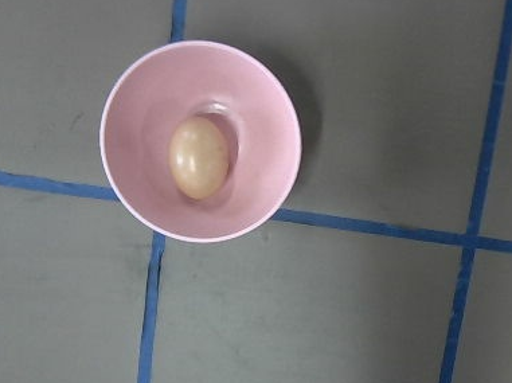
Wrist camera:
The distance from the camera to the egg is 45.1 cm.
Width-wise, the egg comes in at 4.4 cm.
